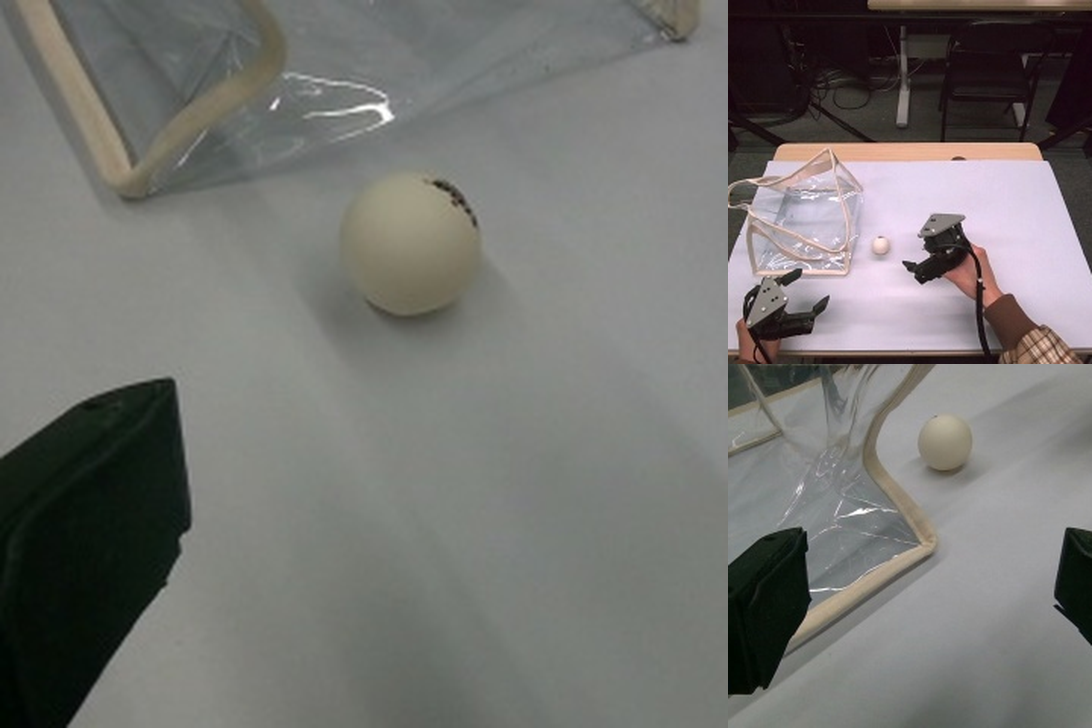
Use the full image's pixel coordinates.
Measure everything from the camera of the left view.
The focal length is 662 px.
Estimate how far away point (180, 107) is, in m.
0.237
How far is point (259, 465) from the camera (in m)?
0.170
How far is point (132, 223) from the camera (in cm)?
20.8
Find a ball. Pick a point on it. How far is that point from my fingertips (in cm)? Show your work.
Where the fingertips would meet: at (500, 401), depth ≈ 11.2 cm
Ball: at (411, 241), depth ≈ 17.0 cm
Forward = object depth - fingertip depth = 17.0 - 11.2 = 5.8 cm
Right of the fingertips ≈ -1.8 cm
Down from the fingertips ≈ -3.8 cm
Straight-line distance = √(forward² + right² + down²) = √(5.8² + (-1.8)² + (-3.8)²) = 7.2 cm
